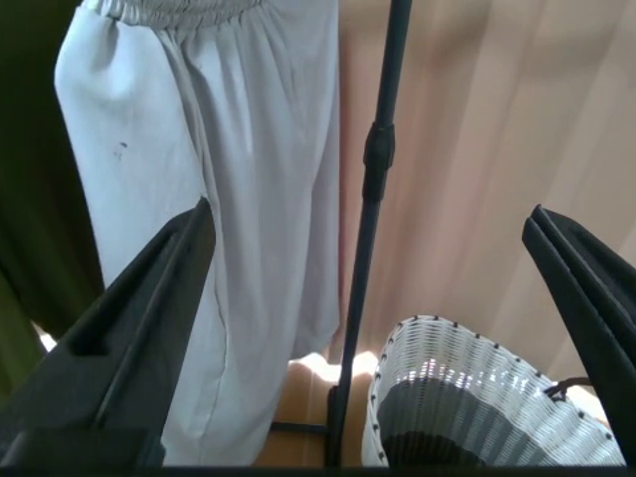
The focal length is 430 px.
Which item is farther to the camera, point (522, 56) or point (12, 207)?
point (522, 56)

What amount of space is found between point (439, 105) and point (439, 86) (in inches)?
1.37

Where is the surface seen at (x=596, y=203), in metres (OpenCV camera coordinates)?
(0.531, -0.067, 0.794)

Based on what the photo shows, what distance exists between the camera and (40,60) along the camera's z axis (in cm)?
43.6

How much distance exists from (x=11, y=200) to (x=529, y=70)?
74.9cm

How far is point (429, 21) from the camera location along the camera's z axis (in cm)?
65.6

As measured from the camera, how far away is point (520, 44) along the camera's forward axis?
0.677m

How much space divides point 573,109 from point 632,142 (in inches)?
4.76

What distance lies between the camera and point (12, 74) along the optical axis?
423 mm

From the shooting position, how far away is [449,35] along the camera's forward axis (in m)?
0.671

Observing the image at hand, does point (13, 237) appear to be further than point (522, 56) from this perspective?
No

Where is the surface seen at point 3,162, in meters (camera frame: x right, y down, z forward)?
(-0.317, -0.077, 0.451)

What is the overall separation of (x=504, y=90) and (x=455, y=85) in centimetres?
8.6

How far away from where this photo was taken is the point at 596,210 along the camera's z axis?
2.632 feet

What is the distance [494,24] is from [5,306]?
0.770 metres

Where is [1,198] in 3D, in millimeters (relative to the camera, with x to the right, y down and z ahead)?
(-331, -42, 469)

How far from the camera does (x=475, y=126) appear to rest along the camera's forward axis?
0.778 meters

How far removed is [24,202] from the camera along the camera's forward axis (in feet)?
1.588

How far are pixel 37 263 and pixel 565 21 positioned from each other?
0.806m

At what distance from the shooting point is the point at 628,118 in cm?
68.9
